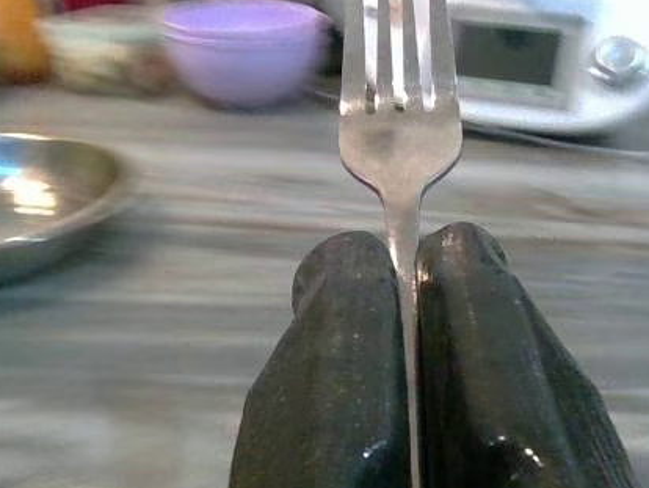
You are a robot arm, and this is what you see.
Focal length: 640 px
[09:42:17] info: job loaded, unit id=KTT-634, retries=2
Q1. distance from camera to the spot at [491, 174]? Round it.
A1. Approximately 47cm.

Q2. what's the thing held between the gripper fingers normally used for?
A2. it's used for picking up and eating food.

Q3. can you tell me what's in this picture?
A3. a gripper with two dark fingers is holding a metal fork over a grey streaky surface, with a shiny metal dish, a purple bowl and a white device around it.

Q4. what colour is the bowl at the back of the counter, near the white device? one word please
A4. purple

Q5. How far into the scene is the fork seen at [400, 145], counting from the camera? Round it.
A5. 12cm, roughly.

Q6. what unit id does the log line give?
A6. KTT-634

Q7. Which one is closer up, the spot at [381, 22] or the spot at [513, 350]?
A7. The spot at [513, 350] is the nearer one.

